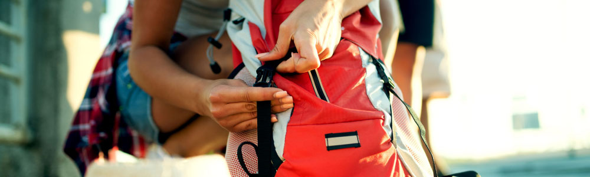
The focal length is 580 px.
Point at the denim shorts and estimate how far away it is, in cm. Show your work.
Position in the image: (135, 103)
Edge pixels: (118, 61), (153, 141)
Size in pixels = √((153 − 118)² + (141 − 61)²) = 87 px
Actual size ≈ 16.0 cm
Depth = focal length × actual size / size in pixels = 580 × 16.0 / 87 = 106.7 cm
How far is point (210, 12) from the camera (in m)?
1.089
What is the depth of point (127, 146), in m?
1.127
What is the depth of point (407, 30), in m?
1.298
